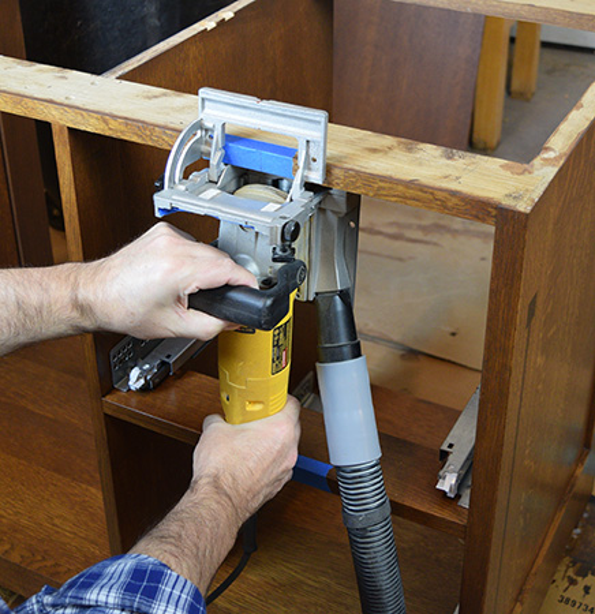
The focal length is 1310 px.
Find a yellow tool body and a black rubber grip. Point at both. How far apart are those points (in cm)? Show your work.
Yellow tool body: at (255, 370), depth ~ 134.7 cm
Black rubber grip: at (251, 299), depth ~ 121.6 cm
Gap across the image ~ 7.2 cm
Depth gap = 134.7 - 121.6 = 13.1 cm
Total distance = sqrt(gap across the image**2 + depth gap**2) = sqrt(7.2**2 + 13.1**2) = 14.9 cm
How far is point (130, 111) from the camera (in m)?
1.360
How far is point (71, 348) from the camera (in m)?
1.854
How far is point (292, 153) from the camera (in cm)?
128.5
